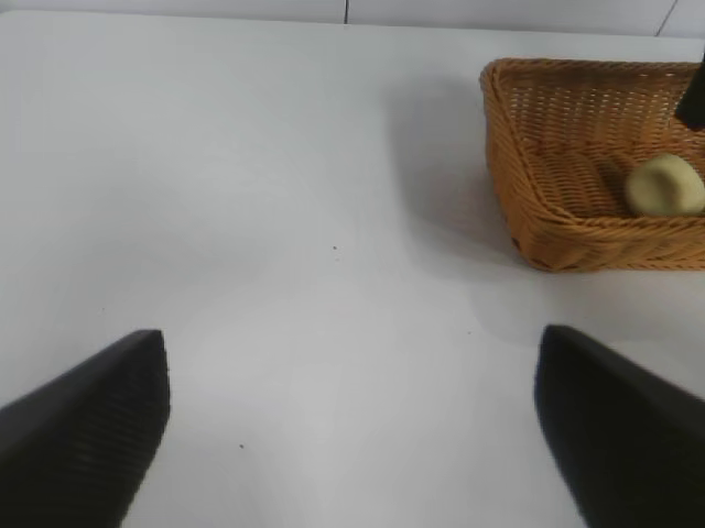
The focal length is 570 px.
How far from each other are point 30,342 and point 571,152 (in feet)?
1.553

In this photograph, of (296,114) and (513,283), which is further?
(296,114)

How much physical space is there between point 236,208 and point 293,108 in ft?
0.468

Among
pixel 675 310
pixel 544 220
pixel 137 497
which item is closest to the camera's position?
pixel 137 497

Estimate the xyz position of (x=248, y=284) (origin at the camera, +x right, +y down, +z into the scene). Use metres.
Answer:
(-0.084, 0.026, 0.429)

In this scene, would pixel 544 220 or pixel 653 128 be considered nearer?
pixel 544 220

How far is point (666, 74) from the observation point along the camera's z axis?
499 millimetres

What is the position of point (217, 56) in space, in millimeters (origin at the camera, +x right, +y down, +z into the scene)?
(-150, -204, 604)

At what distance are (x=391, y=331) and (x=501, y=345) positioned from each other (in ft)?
0.267

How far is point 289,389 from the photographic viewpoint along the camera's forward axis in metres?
0.380

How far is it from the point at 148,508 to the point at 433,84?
1.559 ft

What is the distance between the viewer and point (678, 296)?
1.509 feet

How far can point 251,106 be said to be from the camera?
1.835 ft

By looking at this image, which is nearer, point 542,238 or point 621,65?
point 542,238

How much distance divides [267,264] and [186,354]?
0.093m

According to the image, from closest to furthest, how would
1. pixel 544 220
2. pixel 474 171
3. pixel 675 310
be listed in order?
pixel 544 220
pixel 675 310
pixel 474 171

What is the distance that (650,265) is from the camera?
45.6 cm

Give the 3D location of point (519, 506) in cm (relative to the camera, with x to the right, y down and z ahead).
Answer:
(9.7, 15.6, 34.8)

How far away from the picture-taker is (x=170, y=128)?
1.737 ft

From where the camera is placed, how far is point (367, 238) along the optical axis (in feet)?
1.537

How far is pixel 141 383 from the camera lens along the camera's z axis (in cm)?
10.9

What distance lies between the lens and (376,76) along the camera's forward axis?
609 millimetres

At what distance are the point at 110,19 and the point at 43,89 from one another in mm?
132
